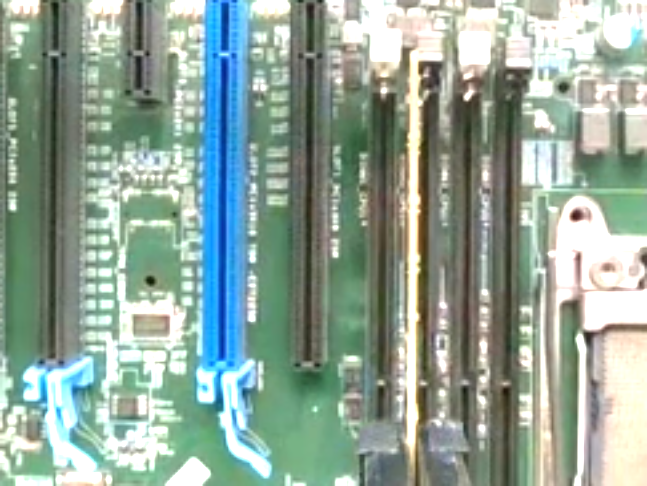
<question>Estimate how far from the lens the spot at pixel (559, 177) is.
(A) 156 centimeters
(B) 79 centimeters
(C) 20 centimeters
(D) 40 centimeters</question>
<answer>C</answer>
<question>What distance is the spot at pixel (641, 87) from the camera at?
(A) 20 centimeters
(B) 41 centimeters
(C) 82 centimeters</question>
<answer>A</answer>
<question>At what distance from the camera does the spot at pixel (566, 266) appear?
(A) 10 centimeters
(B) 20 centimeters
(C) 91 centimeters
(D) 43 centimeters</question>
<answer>B</answer>
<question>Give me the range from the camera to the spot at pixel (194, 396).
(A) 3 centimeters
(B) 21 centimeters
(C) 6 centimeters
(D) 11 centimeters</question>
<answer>B</answer>
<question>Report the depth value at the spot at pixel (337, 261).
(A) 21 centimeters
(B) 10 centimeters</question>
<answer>A</answer>
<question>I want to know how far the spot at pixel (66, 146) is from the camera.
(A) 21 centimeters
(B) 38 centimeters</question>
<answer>A</answer>
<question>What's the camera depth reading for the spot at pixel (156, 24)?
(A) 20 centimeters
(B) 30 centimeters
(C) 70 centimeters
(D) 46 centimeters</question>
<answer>A</answer>
